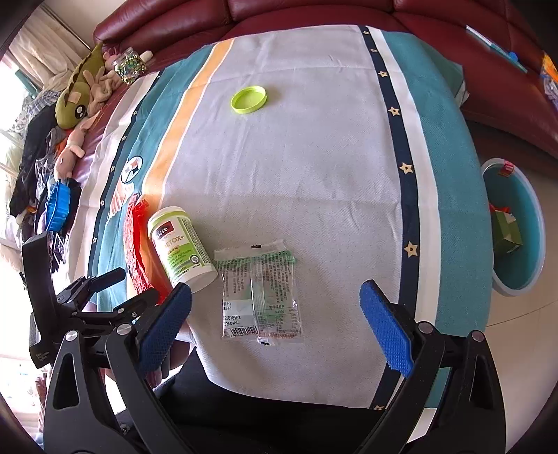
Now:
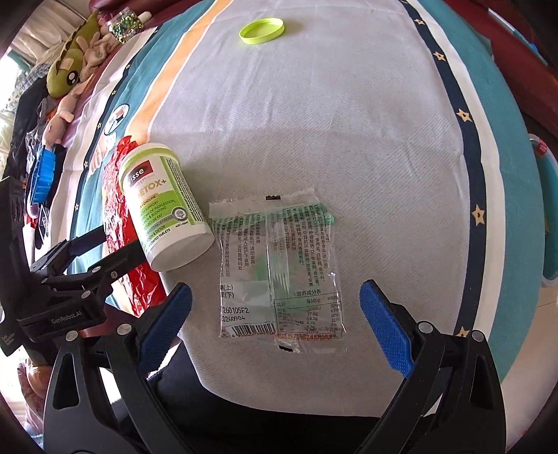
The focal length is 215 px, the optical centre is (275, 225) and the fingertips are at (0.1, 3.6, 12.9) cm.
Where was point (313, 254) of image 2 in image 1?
[280, 283]
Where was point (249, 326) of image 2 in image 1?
[241, 328]
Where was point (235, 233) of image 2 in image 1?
[231, 270]
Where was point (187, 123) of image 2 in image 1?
[194, 185]
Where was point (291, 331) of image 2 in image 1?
[267, 332]
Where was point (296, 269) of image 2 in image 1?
[269, 292]
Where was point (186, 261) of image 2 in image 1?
[199, 289]
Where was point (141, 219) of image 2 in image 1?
[168, 262]
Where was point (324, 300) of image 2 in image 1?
[287, 311]
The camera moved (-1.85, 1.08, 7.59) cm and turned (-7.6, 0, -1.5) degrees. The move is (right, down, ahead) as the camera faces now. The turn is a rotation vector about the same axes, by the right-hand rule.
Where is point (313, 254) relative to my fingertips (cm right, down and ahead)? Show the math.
Same point in image 1: (280, 283)
Lens distortion: small
Without the rotation = (280, 283) rotated by (7.6, 0, 1.5) degrees = (279, 253)
Disparity in x = 279 - 313 = -34 px
Pixels from centre = 279 - 275 = 4 px
Depth = (focal length * move right - pixels from centre * move ahead) / disparity = (215 * (-1.85) - 4 * 7.59) / (-34) = (-397.75 - 30.36) / (-34) = -428.11 / (-34) = 12.6 cm
Right of the camera = (x - centre x) * depth / focal length = (313 - 275) * 12.6 / 215 = 2.2 cm
Down from the camera = (y - centre y) * depth / focal length = (254 - 225) * 12.6 / 215 = 1.7 cm
From the fingertips = (right, down, depth) - fingertips = (2.2, 1.7, 12.6) - (0.1, 3.6, 12.9) = (2.1, -1.9, -0.3) cm
Would the fingertips close on that exact spot? no
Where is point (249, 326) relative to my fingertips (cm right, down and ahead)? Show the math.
Same point in image 1: (241, 328)
Lens distortion: too large to triangulate
Depth ≈ 11.1 cm
Right of the camera ≈ -1.5 cm
Down from the camera ≈ 5.7 cm
From the fingertips = (right, down, depth) - fingertips = (-1.5, 5.7, 11.1) - (0.1, 3.6, 12.9) = (-1.6, 2.1, -1.8) cm
Would the fingertips close on that exact spot? maybe
